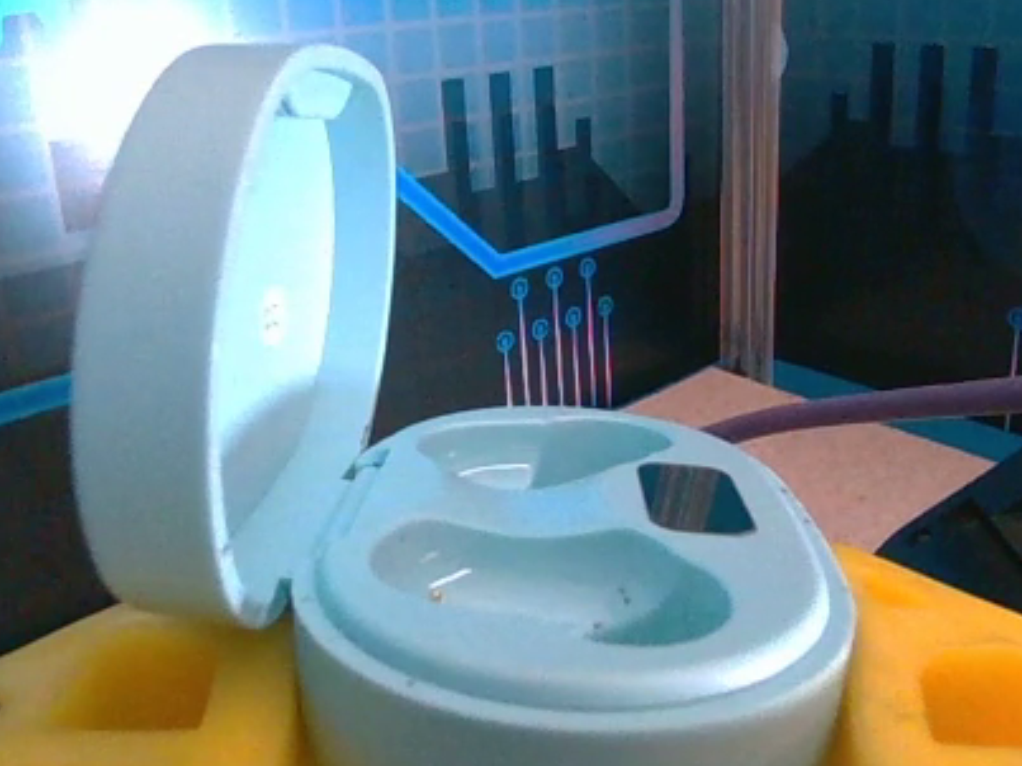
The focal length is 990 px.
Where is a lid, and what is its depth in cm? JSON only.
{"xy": [199, 422], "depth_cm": 5.4}
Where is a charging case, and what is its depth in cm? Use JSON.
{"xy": [511, 637], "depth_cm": 5.7}
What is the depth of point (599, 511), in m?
0.076
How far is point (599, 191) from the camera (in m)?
0.822
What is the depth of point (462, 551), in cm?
7.3
